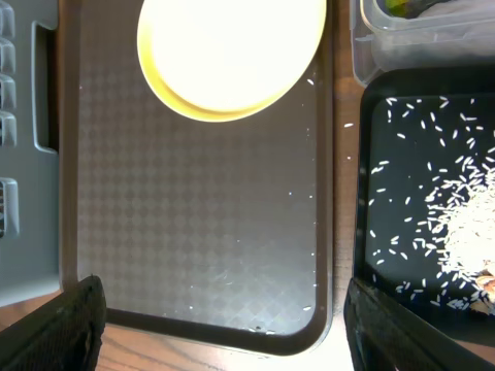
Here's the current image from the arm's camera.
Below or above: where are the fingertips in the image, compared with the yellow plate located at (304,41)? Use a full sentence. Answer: In the image, the fingertips are below the yellow plate located at (304,41).
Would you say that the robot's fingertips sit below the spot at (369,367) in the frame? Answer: No.
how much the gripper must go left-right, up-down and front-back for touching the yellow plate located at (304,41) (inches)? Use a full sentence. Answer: Getting the fingertips onto the yellow plate located at (304,41) requires moving 2.8 inches to the right, 2.5 inches up and 9.6 inches forward.
